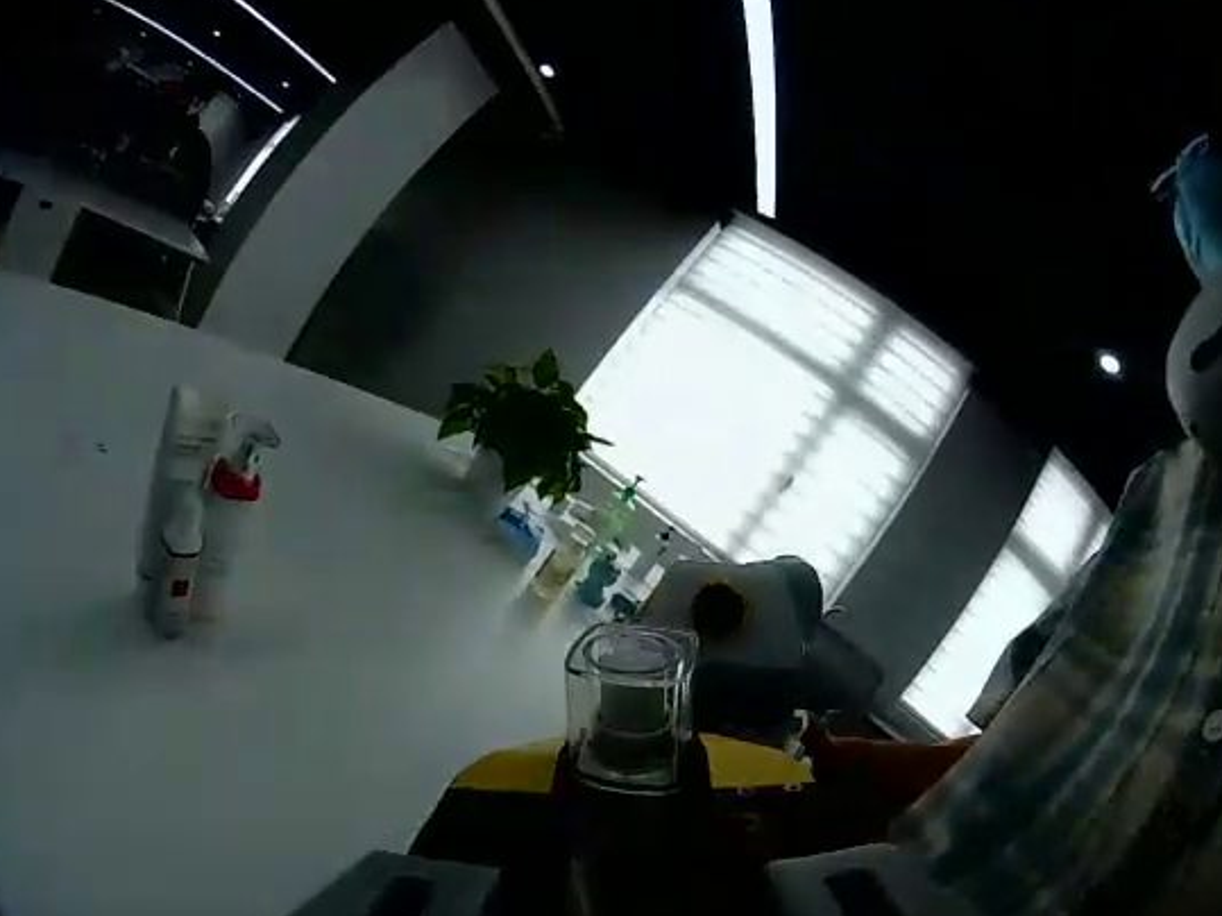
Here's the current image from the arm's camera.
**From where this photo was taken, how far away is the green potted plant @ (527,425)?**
approximately 1.039 metres

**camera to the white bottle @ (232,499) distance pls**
approximately 0.252 metres

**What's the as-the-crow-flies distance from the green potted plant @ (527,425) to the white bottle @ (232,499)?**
approximately 0.814 metres

